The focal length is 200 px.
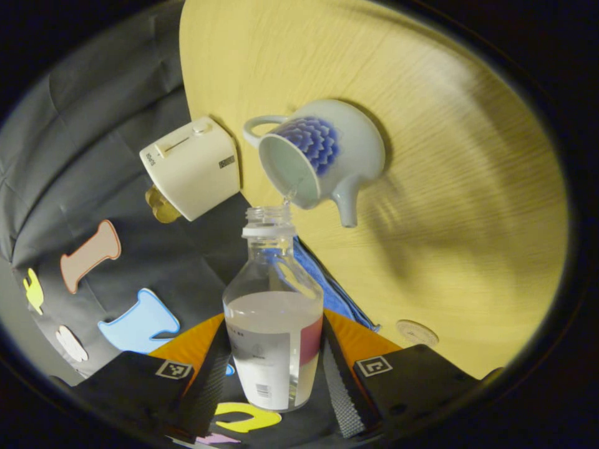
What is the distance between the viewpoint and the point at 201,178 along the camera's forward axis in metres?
0.315

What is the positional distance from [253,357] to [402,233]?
18.9 cm

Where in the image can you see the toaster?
(191,168)

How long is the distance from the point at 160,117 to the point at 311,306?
0.645 metres

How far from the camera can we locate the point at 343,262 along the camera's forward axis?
340mm

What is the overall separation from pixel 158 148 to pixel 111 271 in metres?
0.448

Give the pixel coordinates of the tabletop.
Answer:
[462, 187]

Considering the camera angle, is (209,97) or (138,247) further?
(138,247)

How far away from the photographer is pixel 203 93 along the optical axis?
0.866ft

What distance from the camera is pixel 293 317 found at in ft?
0.319

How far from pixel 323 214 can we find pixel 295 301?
0.202m

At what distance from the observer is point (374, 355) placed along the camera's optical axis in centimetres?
7.9

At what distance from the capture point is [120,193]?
423 millimetres

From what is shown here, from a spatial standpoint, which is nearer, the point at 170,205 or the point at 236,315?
the point at 236,315

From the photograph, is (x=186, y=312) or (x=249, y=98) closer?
(x=249, y=98)

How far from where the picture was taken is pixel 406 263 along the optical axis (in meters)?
0.218

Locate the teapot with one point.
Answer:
(333, 147)

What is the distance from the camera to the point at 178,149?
0.264m

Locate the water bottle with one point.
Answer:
(274, 325)

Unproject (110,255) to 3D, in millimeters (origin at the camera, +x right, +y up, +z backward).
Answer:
(-543, -103, -379)

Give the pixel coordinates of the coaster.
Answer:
(416,332)

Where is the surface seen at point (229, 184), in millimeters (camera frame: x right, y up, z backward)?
(-154, 102, -416)
